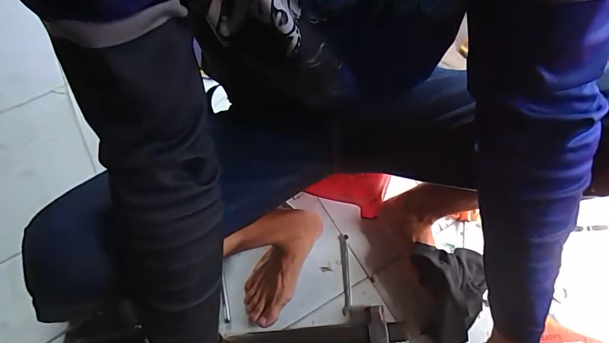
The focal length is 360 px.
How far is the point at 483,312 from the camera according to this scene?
617mm

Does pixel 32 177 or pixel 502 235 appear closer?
pixel 502 235

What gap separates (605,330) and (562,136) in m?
0.540

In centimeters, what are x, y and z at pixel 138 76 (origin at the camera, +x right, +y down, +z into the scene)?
(-11.2, -6.4, 24.1)

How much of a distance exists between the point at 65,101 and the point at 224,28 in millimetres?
814

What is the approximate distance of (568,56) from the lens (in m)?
0.244

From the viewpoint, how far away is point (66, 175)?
81.6 centimetres

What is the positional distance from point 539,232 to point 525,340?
11.6 cm

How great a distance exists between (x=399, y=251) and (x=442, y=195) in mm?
153

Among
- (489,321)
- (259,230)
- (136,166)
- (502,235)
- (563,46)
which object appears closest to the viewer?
(563,46)

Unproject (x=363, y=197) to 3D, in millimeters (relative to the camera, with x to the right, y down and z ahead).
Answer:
(107, 47, 646)

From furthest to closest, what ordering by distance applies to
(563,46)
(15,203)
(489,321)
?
(15,203), (489,321), (563,46)

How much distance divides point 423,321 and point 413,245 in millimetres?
126

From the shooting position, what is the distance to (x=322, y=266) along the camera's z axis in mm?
687

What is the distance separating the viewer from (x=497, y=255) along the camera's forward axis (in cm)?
36.0

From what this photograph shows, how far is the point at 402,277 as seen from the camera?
63.2 centimetres

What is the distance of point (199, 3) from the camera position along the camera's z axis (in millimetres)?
255

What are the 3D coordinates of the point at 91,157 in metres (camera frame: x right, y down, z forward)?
(-0.494, -0.033, 0.828)

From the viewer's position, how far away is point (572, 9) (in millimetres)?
225

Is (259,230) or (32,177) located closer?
(259,230)

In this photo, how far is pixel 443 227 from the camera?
2.294 feet

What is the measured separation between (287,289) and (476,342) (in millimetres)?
335

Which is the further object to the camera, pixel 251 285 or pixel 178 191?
pixel 251 285
